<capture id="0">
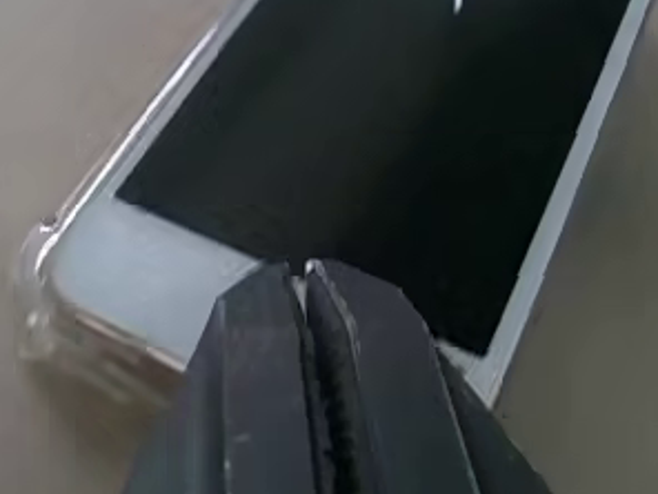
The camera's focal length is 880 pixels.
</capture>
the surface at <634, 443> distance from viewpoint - 11.8 centimetres.
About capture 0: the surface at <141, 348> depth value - 9.8 centimetres.
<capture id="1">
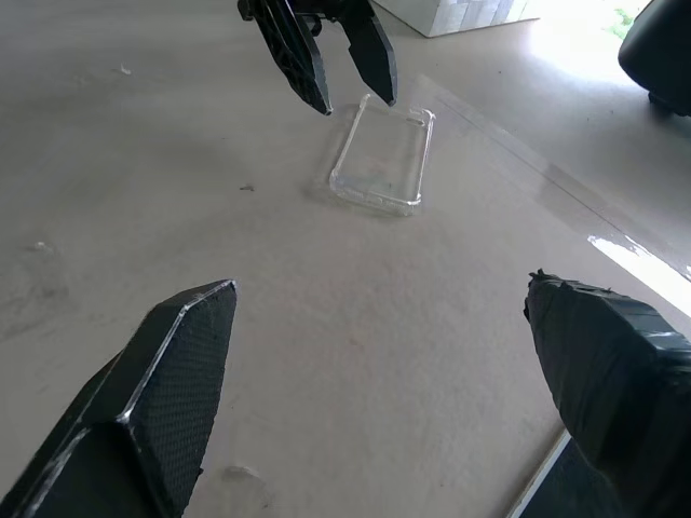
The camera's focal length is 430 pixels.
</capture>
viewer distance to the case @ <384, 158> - 31.2 centimetres.
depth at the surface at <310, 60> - 23.6 centimetres.
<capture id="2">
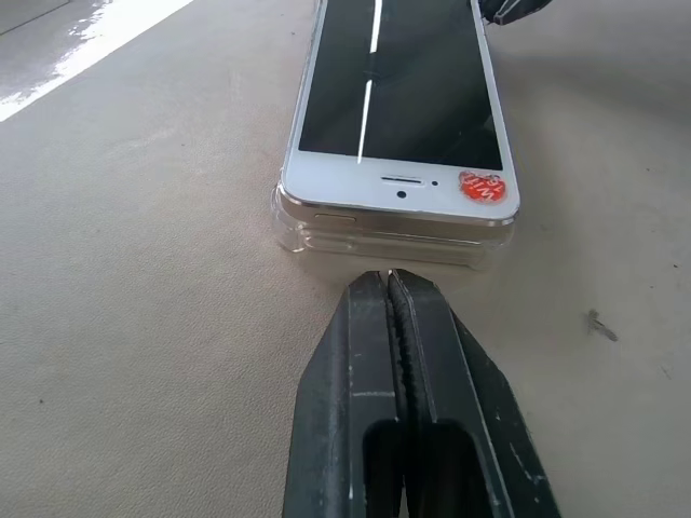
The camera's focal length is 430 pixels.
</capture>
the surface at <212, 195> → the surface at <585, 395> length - 10.3 centimetres.
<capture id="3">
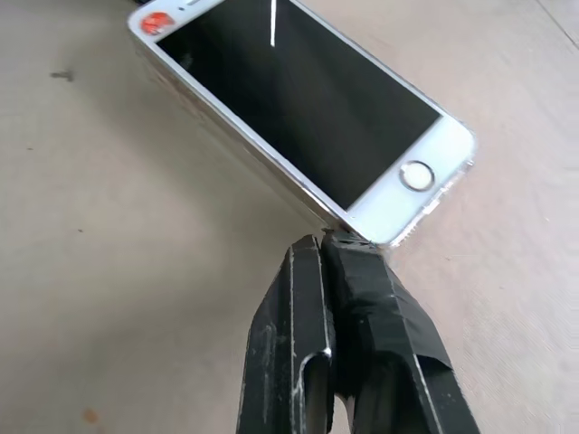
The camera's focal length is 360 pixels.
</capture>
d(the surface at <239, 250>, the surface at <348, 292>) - 5.3 centimetres.
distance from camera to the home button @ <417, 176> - 10.5 centimetres.
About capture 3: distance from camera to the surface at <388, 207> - 10.0 centimetres.
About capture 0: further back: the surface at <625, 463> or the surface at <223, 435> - The surface at <625, 463>.
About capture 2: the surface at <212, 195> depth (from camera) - 11.7 centimetres.
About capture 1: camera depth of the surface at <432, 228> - 27.2 centimetres.
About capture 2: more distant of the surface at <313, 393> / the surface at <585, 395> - The surface at <585, 395>.
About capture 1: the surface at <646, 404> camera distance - 6.2 centimetres.
